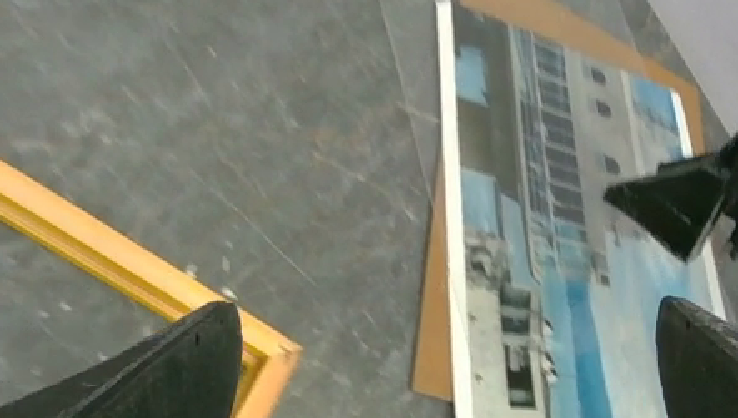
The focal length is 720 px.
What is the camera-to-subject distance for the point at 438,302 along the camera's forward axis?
1.592 feet

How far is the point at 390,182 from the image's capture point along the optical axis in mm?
512

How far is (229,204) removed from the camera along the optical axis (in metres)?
0.450

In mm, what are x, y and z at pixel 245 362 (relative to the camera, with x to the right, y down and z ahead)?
(-67, 85, 407)

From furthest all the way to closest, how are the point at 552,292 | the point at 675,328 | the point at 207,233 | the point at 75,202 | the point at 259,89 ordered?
the point at 552,292
the point at 259,89
the point at 207,233
the point at 75,202
the point at 675,328

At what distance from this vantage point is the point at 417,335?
0.470 m

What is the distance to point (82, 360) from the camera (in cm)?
38.0

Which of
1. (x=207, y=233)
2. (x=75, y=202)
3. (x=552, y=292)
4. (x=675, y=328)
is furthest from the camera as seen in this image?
(x=552, y=292)

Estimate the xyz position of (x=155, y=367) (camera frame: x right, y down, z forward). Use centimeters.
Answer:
(-3.1, 2.3, 11.0)

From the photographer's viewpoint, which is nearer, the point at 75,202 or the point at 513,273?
the point at 75,202

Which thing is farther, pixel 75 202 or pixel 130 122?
pixel 130 122

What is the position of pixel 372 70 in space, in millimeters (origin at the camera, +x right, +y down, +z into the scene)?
(4, -103, 546)

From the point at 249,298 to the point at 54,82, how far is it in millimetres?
164

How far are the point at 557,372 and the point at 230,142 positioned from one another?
27.7 centimetres

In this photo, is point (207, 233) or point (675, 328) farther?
point (207, 233)

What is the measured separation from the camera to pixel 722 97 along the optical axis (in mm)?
764

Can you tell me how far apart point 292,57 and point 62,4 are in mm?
144

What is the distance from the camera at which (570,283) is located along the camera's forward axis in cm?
54.7

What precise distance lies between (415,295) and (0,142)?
25.6 centimetres

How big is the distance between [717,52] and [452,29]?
0.358 metres

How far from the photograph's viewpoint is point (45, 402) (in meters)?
0.097

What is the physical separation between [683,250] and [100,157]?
1.184ft

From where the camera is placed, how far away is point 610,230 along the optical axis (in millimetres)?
592
